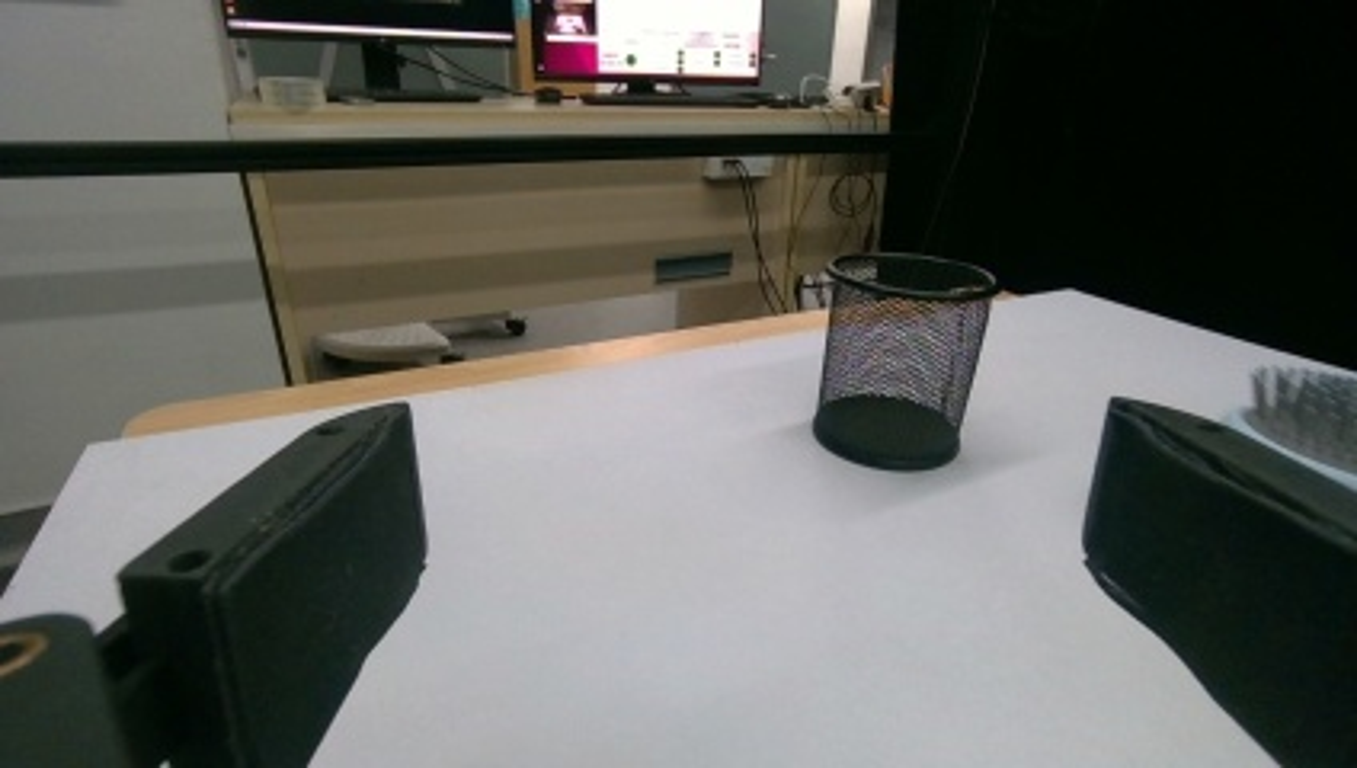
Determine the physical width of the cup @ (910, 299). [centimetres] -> 7 centimetres
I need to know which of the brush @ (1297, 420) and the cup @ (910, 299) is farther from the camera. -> The brush
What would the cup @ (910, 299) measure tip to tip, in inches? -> 5 inches
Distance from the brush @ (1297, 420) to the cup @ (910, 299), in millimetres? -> 301 millimetres
